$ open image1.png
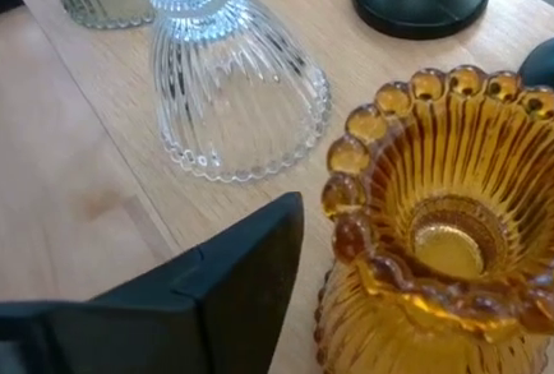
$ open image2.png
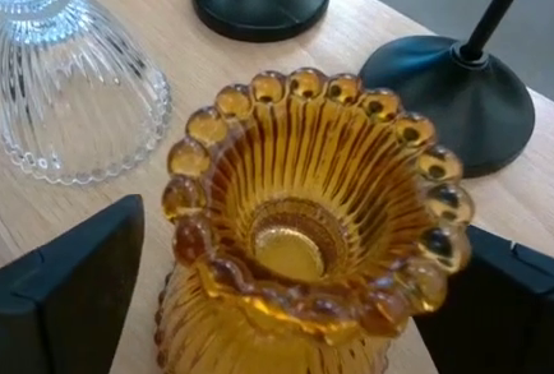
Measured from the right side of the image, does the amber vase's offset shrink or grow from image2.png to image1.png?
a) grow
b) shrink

b)

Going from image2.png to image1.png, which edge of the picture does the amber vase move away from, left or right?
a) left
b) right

a)

